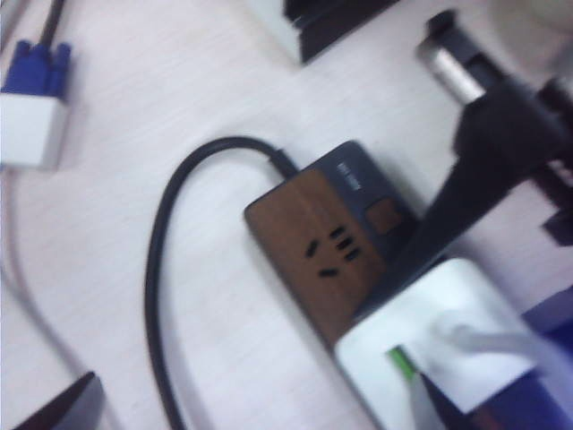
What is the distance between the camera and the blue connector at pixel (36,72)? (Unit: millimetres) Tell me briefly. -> The blue connector at pixel (36,72) has a depth from the camera of 233 millimetres.
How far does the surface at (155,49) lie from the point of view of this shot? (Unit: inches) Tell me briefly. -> The range from the camera to the surface at (155,49) is 9.8 inches.
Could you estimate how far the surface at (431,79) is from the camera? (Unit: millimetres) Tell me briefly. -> In this image, the depth of the surface at (431,79) is roughly 245 millimetres.
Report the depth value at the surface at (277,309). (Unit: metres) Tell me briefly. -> The surface at (277,309) has a depth from the camera of 0.219 metres.
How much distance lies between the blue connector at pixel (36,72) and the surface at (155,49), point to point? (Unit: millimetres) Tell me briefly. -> The distance from the blue connector at pixel (36,72) to the surface at (155,49) is 68 millimetres.
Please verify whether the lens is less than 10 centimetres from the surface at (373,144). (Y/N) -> N
